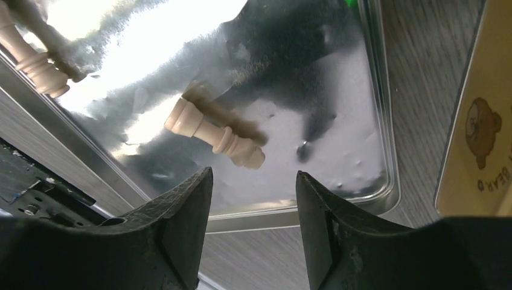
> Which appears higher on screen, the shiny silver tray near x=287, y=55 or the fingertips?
the shiny silver tray near x=287, y=55
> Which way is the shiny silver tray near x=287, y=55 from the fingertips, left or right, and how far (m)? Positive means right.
0.016
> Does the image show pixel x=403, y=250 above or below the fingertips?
below
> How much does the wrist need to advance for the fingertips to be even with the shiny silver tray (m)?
0.021
